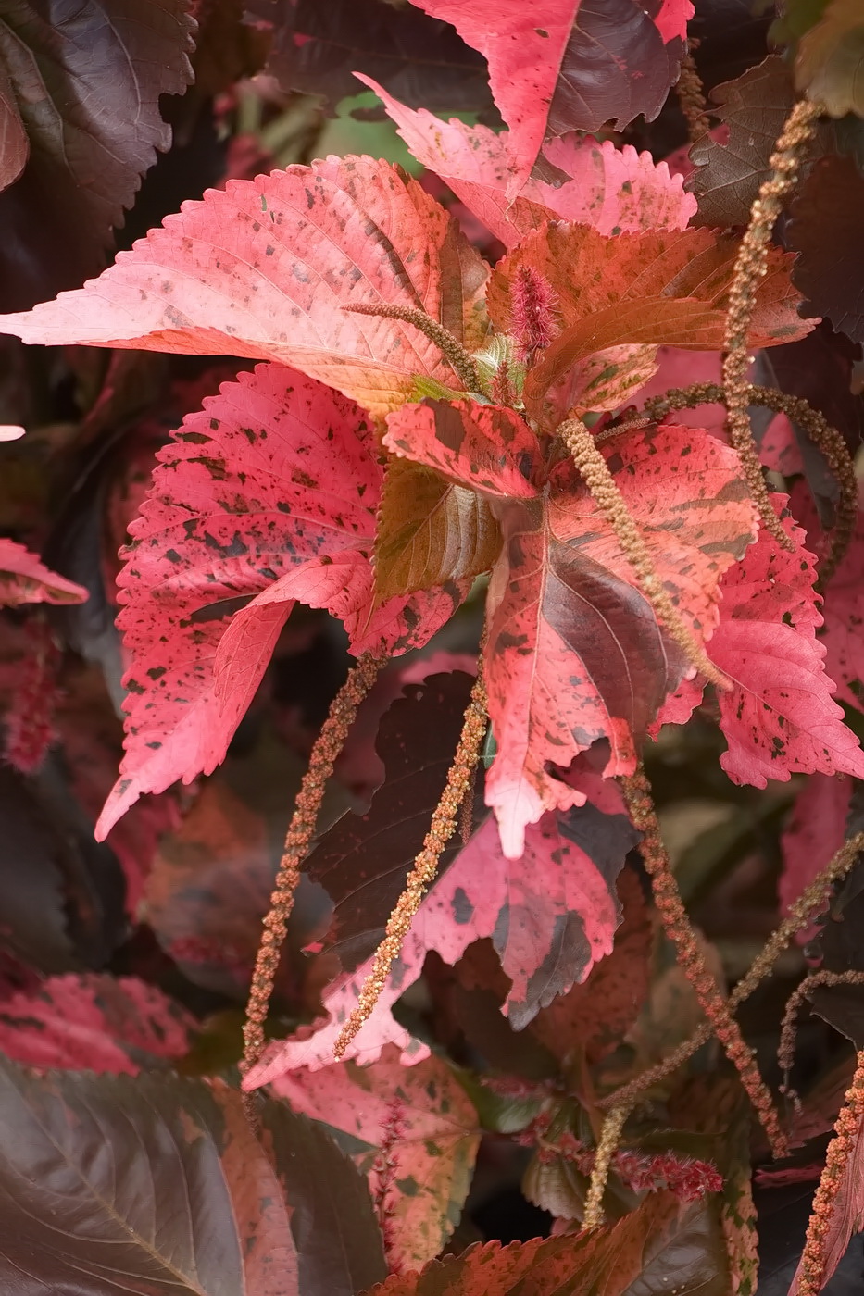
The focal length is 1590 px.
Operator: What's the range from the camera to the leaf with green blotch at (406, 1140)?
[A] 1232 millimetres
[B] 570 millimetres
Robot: [B]
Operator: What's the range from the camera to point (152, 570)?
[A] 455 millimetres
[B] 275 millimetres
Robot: [A]
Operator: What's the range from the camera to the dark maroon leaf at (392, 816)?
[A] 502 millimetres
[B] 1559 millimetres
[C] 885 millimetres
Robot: [A]
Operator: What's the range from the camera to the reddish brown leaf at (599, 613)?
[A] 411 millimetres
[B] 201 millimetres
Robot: [A]
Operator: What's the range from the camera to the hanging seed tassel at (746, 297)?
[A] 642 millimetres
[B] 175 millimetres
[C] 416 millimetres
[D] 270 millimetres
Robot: [C]
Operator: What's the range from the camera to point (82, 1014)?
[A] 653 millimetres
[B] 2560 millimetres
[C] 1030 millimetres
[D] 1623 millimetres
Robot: [A]
